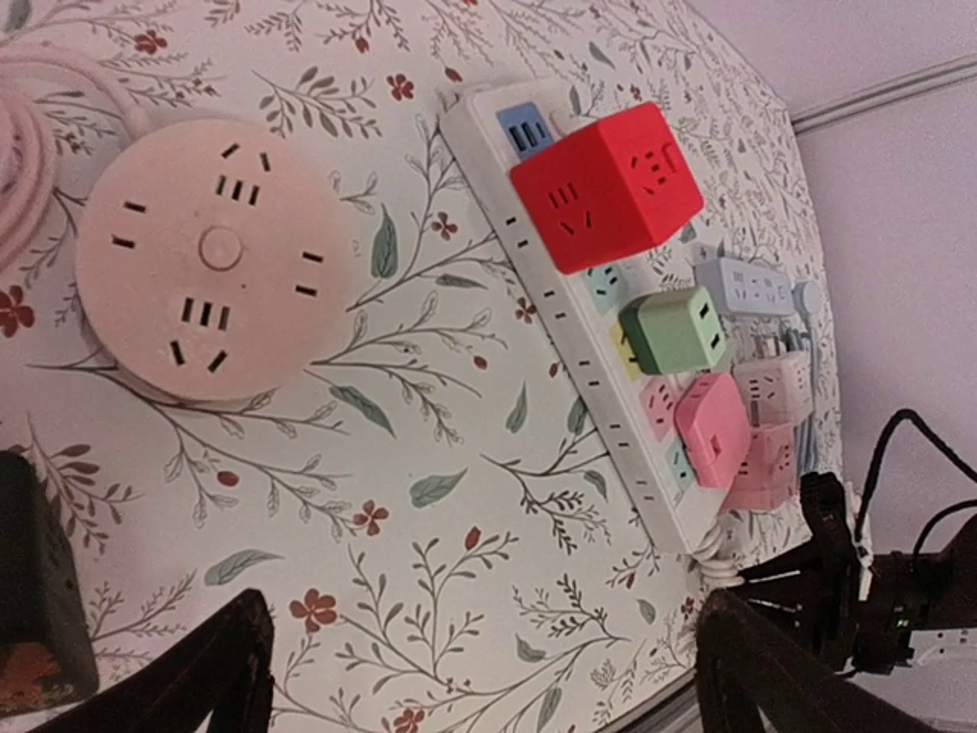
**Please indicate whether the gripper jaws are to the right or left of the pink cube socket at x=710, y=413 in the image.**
left

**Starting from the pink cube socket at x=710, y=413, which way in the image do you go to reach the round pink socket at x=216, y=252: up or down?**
up

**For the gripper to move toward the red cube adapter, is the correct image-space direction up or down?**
up

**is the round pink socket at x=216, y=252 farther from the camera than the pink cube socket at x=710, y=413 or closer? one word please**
closer

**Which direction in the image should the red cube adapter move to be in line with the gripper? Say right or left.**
left

